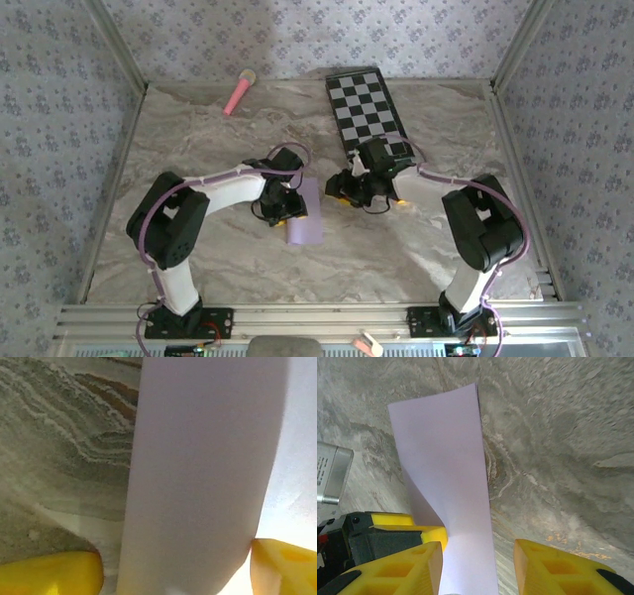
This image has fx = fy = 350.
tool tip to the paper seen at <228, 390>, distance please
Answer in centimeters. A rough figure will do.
~5cm.
